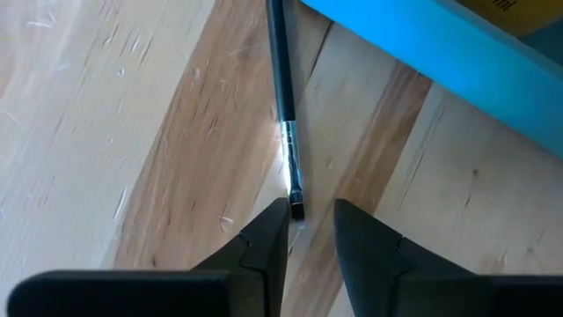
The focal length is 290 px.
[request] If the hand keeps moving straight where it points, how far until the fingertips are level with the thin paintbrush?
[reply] Roughly 0.8 cm
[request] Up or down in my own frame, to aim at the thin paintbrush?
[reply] Up
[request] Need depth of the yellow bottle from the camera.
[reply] Roughly 8.6 cm
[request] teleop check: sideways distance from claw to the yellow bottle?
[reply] Right 6.2 cm
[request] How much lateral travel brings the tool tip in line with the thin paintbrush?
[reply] Left 1.0 cm
